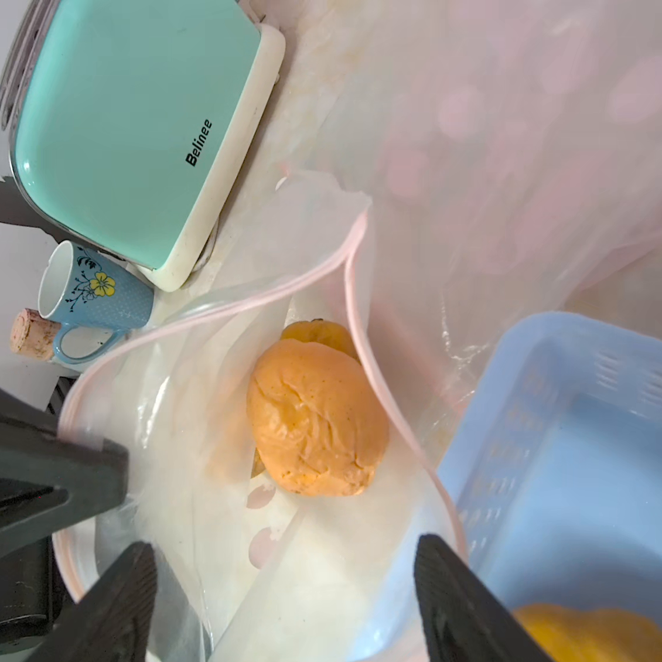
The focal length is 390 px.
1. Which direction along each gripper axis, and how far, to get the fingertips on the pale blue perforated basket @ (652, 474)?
0.158 m to the right, 0.038 m down, 0.067 m forward
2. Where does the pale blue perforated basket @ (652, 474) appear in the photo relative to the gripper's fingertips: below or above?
above
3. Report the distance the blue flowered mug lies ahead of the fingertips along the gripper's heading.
0.323 m
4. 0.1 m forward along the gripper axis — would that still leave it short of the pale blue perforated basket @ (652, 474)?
no
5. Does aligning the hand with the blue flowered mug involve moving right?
no
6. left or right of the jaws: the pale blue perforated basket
right
